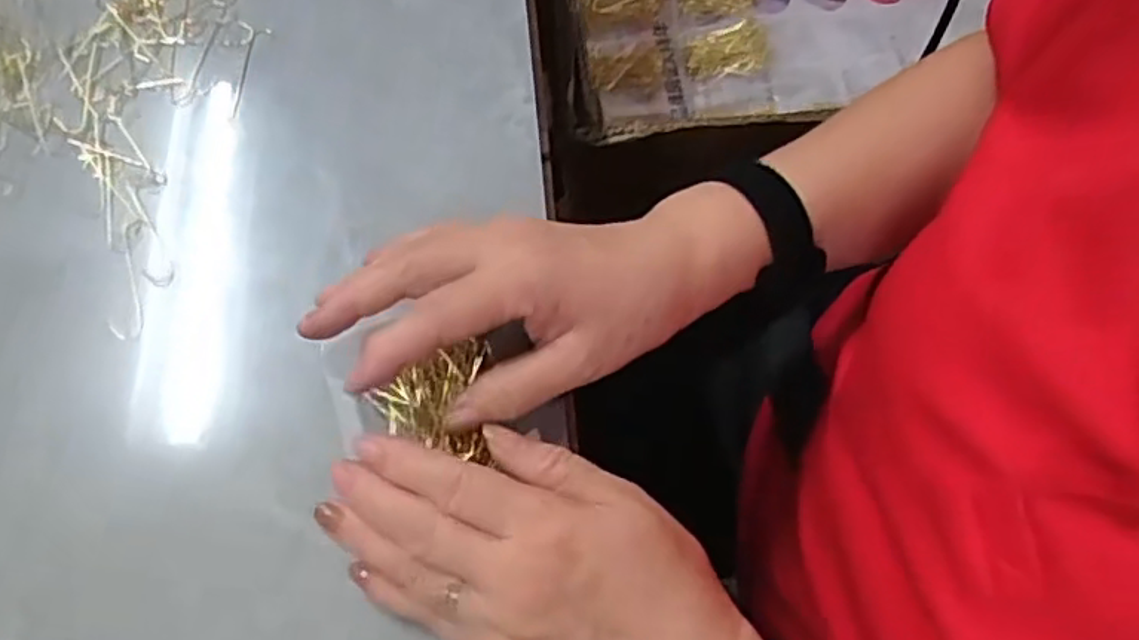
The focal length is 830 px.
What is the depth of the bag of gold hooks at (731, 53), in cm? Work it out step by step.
Opposite edges: (683, 49), (769, 49)
Real size ≈ 7.8 cm
Size in the image = 769 − 683 = 86 px
Depth = focal length × real size / size in the image = 830 × 7.8 / 86 = 75.3 cm
